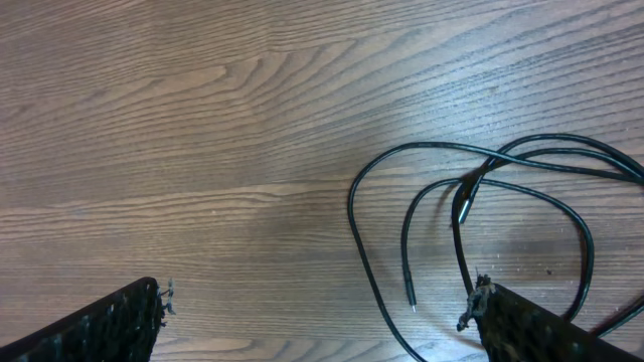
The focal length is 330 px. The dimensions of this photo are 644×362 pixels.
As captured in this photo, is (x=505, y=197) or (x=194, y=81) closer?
(x=505, y=197)

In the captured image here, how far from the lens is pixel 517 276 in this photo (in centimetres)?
28.1

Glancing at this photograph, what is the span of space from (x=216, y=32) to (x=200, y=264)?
240 millimetres

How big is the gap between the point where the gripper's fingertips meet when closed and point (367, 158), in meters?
0.216

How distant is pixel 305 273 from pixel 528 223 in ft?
0.673

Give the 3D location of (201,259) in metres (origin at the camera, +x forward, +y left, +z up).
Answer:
(0.349, 0.130, -0.084)

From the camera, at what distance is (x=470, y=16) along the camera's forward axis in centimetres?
27.2

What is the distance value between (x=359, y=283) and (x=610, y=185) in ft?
0.732

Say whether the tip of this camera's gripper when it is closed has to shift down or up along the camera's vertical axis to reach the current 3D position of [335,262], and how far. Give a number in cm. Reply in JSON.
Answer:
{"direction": "down", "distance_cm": 4.5}

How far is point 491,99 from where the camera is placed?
273 millimetres

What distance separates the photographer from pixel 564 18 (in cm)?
25.7

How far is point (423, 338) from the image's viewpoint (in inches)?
11.95

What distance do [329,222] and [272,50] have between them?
173 millimetres

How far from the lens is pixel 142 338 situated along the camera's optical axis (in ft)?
0.282

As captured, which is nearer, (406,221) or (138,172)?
(406,221)

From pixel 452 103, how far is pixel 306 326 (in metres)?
0.253

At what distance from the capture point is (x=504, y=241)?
28.1cm

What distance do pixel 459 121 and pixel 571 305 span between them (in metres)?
0.182

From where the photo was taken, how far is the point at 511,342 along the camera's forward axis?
0.260ft

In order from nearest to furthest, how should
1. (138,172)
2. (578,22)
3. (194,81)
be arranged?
(578,22), (194,81), (138,172)

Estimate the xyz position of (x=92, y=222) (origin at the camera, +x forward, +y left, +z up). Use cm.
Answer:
(37.7, 26.9, -4.8)

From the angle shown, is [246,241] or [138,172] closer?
[246,241]

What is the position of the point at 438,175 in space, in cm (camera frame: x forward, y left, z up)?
(28.8, -10.1, 0.5)

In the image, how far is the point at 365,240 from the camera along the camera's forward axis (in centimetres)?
30.7

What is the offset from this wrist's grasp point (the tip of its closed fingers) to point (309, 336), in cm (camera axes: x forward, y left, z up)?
(23.3, 1.3, -12.2)

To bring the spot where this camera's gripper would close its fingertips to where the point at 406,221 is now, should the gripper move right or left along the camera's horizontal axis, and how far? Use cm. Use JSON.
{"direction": "right", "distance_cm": 7.6}

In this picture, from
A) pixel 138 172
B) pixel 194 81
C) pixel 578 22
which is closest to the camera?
pixel 578 22
